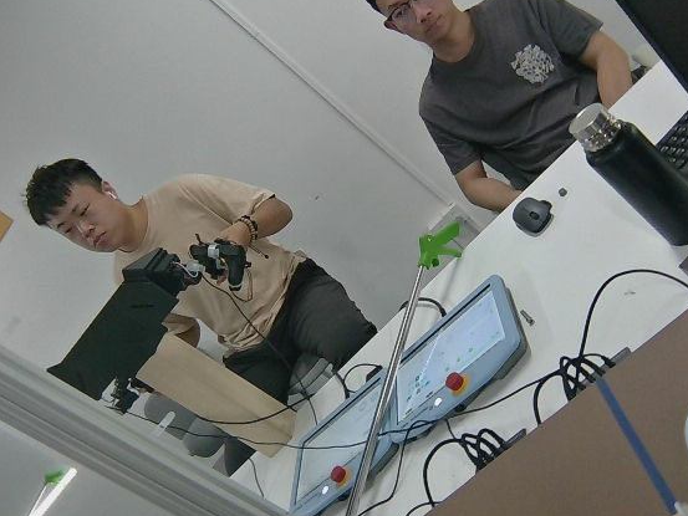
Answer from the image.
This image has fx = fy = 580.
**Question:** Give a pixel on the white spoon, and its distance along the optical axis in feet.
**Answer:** White spoon not found

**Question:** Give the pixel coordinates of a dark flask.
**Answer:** (637,169)

